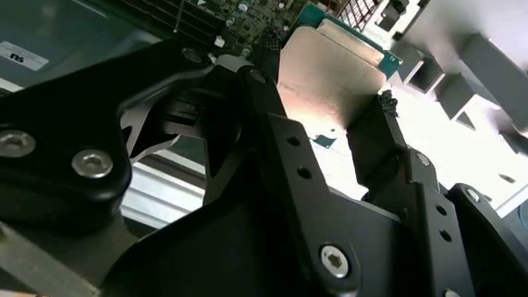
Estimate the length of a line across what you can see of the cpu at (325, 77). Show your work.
Physical size ≈ 4.2 cm
Edges: (281, 49), (367, 104)
Apparent size = √((367 − 281)² + (104 − 49)²) = 102 px
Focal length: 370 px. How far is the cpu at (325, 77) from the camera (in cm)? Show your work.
Depth = focal length × physical size / apparent size = 370 × 4.2 / 102 = 15.2 cm
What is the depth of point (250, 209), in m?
0.074
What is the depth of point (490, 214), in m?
0.103
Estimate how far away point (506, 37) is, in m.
0.366
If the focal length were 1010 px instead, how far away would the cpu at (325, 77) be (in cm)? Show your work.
Depth = focal length × physical size / apparent size = 1010 × 4.2 / 102 = 41.6 cm
